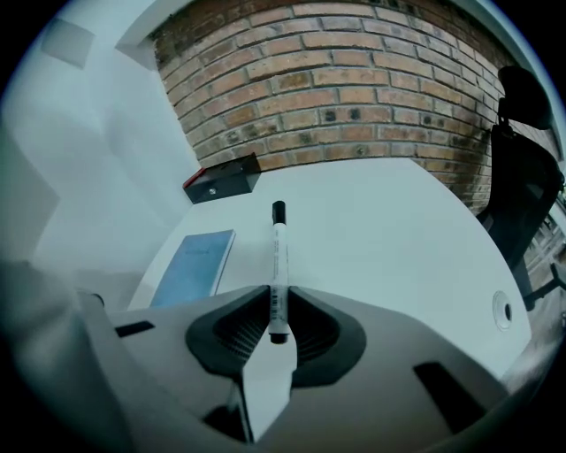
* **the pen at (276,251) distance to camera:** 13 cm
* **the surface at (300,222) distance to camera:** 25 cm
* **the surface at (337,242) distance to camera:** 20 cm
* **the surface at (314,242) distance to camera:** 21 cm
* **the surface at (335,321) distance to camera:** 6 cm
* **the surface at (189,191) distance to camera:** 39 cm
